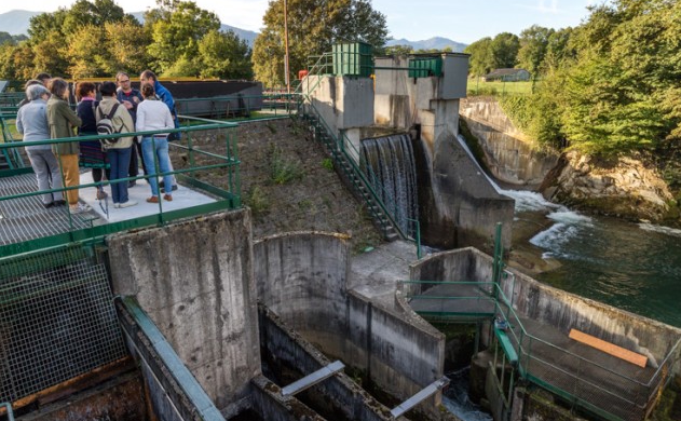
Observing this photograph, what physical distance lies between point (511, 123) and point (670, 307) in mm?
16027

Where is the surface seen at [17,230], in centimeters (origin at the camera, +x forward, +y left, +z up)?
(506, 393, -24)

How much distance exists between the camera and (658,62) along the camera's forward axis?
759 inches

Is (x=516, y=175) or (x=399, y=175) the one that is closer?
(x=399, y=175)

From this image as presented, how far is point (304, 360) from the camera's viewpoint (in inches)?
326

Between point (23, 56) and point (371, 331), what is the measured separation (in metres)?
50.3

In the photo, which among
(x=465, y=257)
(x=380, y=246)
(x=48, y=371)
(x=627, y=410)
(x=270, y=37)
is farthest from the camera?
(x=270, y=37)

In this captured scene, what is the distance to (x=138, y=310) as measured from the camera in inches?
194

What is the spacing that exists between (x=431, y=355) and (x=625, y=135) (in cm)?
1833

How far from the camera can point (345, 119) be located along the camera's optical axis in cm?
1602

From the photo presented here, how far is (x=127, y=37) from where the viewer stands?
1352 inches

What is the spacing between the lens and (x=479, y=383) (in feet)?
34.3

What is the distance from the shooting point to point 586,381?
8.66 meters

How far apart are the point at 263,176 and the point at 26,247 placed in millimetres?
9588

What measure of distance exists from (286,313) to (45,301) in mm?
6868

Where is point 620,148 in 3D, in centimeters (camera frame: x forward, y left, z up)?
(2225, -1418, 318)

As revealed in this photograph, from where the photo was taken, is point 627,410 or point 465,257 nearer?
point 627,410

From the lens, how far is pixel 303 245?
10.7m

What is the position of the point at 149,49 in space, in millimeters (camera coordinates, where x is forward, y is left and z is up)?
(32868, 15059, 12724)

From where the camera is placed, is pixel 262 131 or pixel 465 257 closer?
pixel 465 257

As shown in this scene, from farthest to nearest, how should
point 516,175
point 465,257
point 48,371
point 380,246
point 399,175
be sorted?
point 516,175
point 399,175
point 380,246
point 465,257
point 48,371

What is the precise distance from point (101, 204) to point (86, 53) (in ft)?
122

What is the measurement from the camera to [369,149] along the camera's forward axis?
56.3 ft
